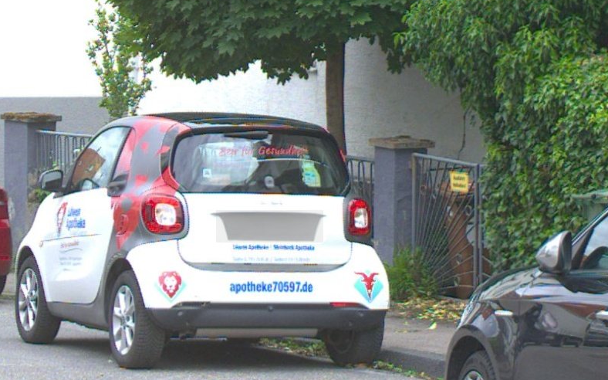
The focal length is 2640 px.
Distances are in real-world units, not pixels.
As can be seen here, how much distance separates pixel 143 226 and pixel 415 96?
8.82 m

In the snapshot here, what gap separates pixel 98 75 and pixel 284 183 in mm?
16651

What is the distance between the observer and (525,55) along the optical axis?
17.9 m

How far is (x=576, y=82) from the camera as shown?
1768cm

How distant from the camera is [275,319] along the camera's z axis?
15.8m

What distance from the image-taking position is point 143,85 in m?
26.2

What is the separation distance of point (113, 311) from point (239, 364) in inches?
34.7

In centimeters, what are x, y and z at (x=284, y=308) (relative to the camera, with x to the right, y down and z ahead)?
(-12, 70, 1579)

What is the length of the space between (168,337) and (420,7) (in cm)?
605

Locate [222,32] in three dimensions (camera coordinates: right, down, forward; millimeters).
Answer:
(-682, -1317, 22207)

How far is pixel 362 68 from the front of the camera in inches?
901

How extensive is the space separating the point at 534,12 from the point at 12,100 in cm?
1451

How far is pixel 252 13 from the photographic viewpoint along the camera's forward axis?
2137cm

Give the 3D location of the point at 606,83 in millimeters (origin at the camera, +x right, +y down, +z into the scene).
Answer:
(1984, -693, 17425)

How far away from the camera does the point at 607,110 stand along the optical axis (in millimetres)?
17286

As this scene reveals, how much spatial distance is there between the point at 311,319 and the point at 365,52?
7.30 m

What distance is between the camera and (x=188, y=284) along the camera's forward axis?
15.6 metres

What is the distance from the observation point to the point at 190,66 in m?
23.2
